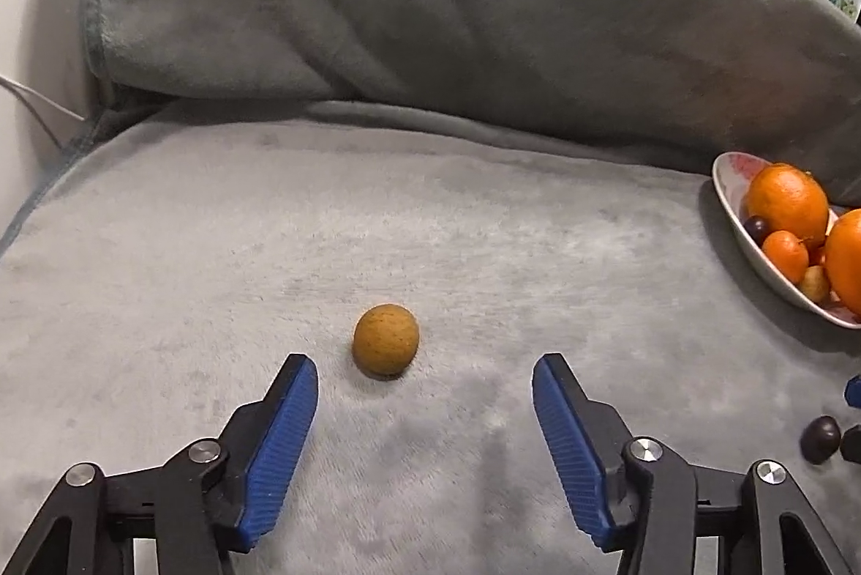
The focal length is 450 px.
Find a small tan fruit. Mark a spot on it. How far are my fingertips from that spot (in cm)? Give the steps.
Where the fingertips would meet: at (425, 363), depth ≈ 13.1 cm
Small tan fruit: at (388, 329), depth ≈ 16.2 cm
Ahead = object depth - fingertip depth = 16.2 - 13.1 = 3.1 cm
Right of the fingertips ≈ -1.4 cm
Down from the fingertips ≈ -0.5 cm
Total distance = sqrt(ahead^2 + right^2 + down^2) = sqrt(3.1^2 + (-1.4)^2 + (-0.5)^2) = 3.4 cm
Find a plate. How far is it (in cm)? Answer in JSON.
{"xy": [733, 170], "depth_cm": 29.4}
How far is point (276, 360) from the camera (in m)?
0.163
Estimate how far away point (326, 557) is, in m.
0.114
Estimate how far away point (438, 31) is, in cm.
24.5
